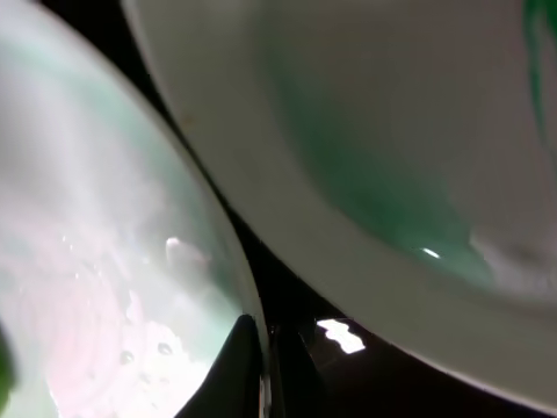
From this vantage point, how far off is point (522, 318)? about 8.9 centimetres
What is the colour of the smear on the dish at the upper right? The smear is green.
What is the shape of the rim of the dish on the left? The rim is curved, like part of a circle.
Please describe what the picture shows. The picture shows a close view of two pale, round-edged dishes with green smears against a dark background, with the dark tips of a gripper at the rim of the left dish.
